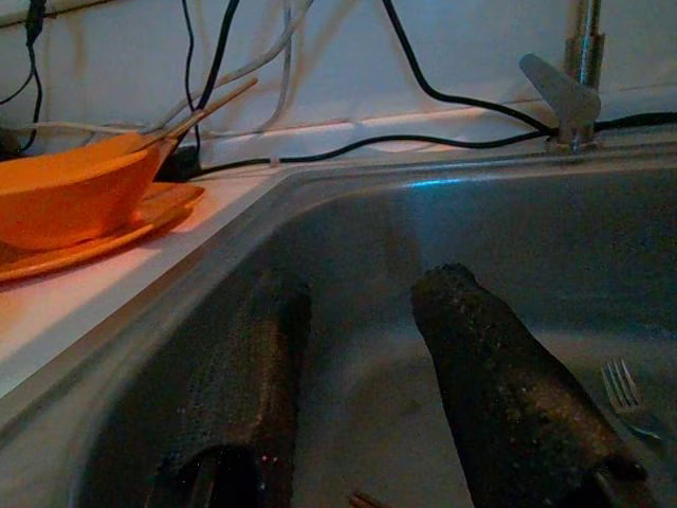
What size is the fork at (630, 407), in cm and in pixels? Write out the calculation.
Physical size: about 6.1 cm
Opposite edges: (606, 362), (646, 435)
Apparent size = sqrt((646 - 606)^2 + (435 - 362)^2) = 83 px
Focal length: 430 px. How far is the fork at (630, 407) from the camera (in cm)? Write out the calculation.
Distance from the camera = focal length * physical size / apparent size = 430 * 6.1 / 83 = 31.6 cm
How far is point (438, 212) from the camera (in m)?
0.366
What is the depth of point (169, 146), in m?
0.318
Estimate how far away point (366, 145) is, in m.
0.449
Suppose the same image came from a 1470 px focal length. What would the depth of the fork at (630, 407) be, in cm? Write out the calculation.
Distance from the camera = focal length * physical size / apparent size = 1470 * 6.1 / 83 = 108.0 cm
